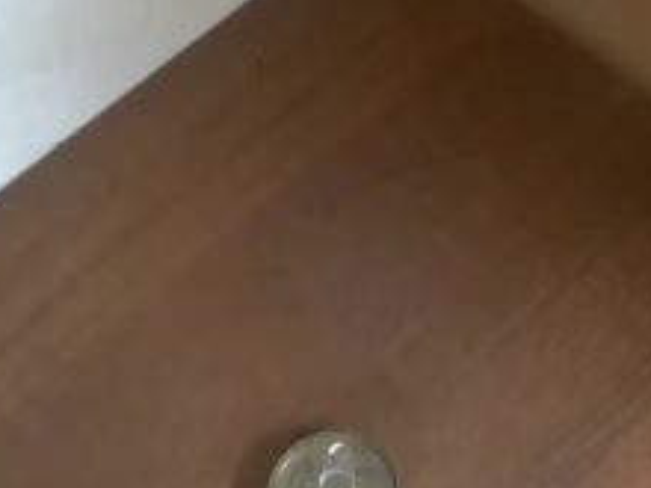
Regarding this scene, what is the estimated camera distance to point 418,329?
606 mm

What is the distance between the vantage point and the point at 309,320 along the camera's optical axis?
0.62 m

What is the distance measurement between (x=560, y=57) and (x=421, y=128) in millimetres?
113

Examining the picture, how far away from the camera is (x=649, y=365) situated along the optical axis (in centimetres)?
57.6

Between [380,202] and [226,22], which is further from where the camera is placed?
[226,22]

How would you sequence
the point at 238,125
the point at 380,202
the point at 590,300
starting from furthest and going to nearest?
the point at 238,125, the point at 380,202, the point at 590,300

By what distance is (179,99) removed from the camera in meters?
0.71

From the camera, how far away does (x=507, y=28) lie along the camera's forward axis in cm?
69.9

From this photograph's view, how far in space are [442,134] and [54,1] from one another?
10.74 inches

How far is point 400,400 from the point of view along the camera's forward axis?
1.928ft

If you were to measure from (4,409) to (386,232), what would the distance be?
27.3 centimetres

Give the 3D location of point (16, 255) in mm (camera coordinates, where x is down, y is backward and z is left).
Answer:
(8, -672, 216)

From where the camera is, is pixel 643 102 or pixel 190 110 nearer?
pixel 643 102

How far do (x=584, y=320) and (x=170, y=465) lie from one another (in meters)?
0.27

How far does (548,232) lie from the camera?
624 millimetres

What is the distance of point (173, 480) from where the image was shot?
1.924 feet

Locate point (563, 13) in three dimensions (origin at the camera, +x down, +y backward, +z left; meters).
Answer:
(-0.165, -0.678, -0.169)

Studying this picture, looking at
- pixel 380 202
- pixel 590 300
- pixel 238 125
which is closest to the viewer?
pixel 590 300

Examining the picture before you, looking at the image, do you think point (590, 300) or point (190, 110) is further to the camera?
point (190, 110)

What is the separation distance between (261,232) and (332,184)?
59 millimetres

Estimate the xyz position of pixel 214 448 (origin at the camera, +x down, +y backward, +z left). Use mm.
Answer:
(124, -592, 68)

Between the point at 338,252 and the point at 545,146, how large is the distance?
159mm

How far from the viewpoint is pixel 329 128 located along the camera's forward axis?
2.239 ft
